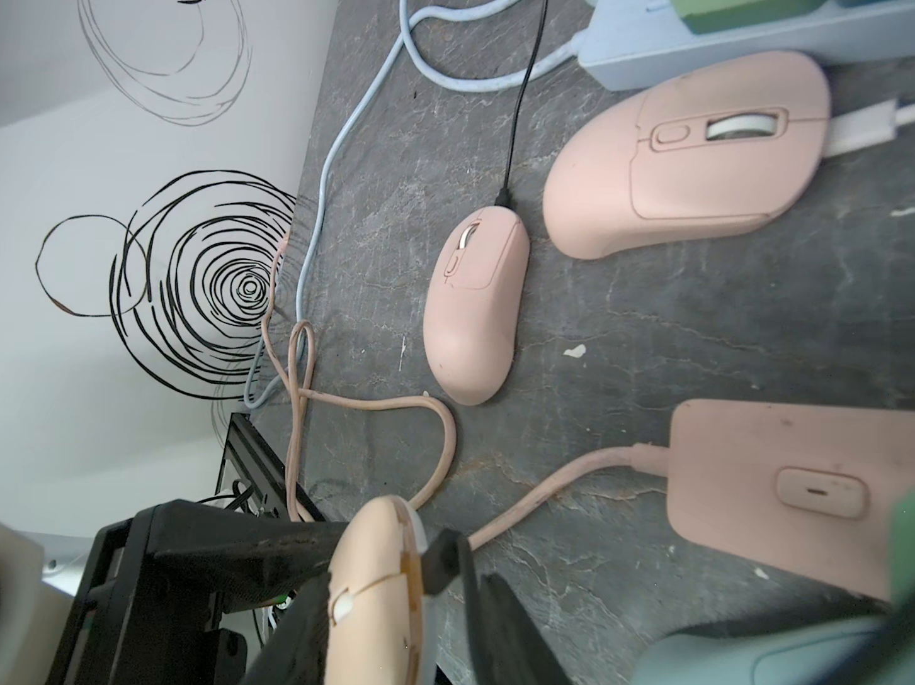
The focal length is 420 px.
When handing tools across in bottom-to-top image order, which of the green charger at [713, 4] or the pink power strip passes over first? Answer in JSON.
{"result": "the pink power strip"}
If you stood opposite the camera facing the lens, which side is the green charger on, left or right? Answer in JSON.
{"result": "left"}
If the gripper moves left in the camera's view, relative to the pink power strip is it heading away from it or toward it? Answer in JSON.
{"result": "away from it"}
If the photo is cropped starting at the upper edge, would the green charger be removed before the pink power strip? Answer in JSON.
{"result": "yes"}
